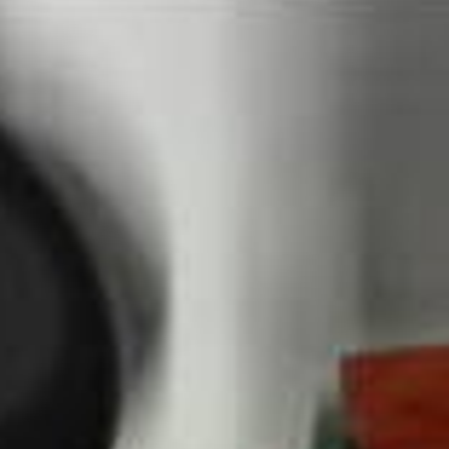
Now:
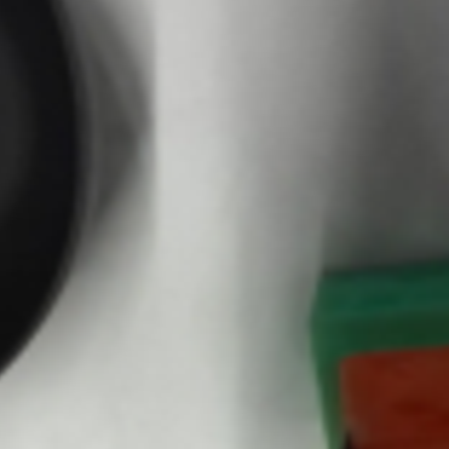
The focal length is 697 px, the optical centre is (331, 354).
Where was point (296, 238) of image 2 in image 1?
[292, 413]
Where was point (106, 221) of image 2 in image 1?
[127, 397]
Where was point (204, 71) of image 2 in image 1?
[214, 278]
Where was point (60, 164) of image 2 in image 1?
[89, 355]
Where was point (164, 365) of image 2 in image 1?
out of view
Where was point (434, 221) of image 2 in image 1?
hidden
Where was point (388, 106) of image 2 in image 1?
[372, 308]
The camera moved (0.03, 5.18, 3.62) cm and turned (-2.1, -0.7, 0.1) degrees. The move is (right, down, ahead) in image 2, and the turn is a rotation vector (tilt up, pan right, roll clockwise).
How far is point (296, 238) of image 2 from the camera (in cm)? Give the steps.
In image 1: (292, 413)
Lens distortion: small
Without the rotation = (292, 413) rotated by (2.1, 0.7, -0.1) degrees = (301, 387)
Shift in y = 387 − 238 = 149 px
Pixels from centre = 387 − 354 = 33 px
Depth = (focal length × move down − pixels from centre × move ahead) / shift = (697 × 5.18 − 33 × 3.62) / 149 = (3610.46 − 119.46) / 149 = 3491 / 149 = 23.4 cm
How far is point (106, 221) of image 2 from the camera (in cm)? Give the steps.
In image 1: (127, 397)
Lens distortion: small
Without the rotation = (127, 397) rotated by (2.1, 0.7, -0.1) degrees = (137, 372)
Shift in y = 372 − 221 = 151 px
Pixels from centre = 372 − 354 = 18 px
Depth = (focal length × move down − pixels from centre × move ahead) / shift = (697 × 5.18 − 18 × 3.62) / 151 = (3610.46 − 65.16) / 151 = 3545.3 / 151 = 23.5 cm
